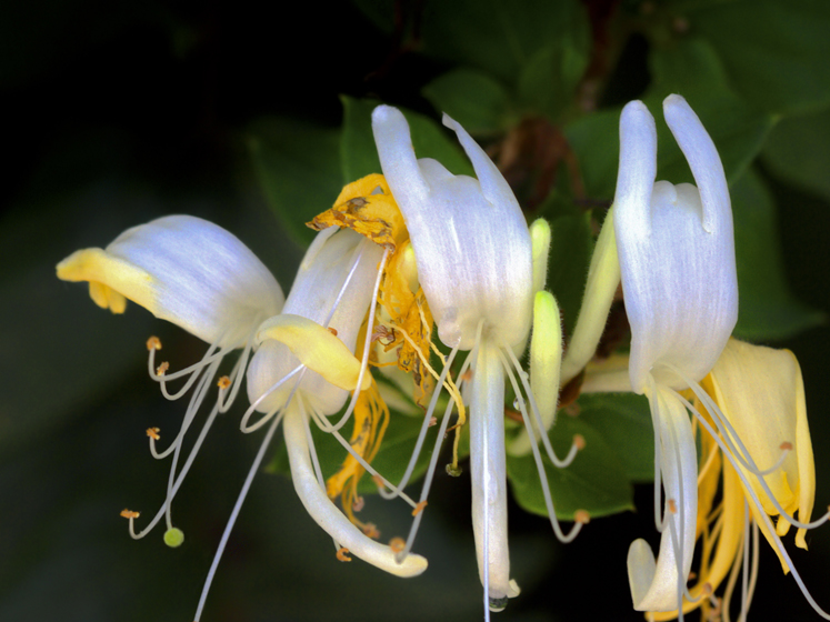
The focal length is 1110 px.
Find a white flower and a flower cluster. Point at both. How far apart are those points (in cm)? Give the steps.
White flower: pixel (479, 319), depth: about 7.5 cm
Flower cluster: pixel (485, 334), depth: about 7.8 cm
Offset in the image plane: about 0.1 cm
Depth offset = 7.8 - 7.5 = 0.3 cm
Distance = sqrt(offset in the image plane^2 + depth offset^2) = sqrt(0.1^2 + 0.3^2) = 0.3 cm
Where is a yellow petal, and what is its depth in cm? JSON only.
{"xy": [769, 423], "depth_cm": 8.1}
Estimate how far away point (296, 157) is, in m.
0.11
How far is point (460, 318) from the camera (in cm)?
7.4
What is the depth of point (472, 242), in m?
0.07
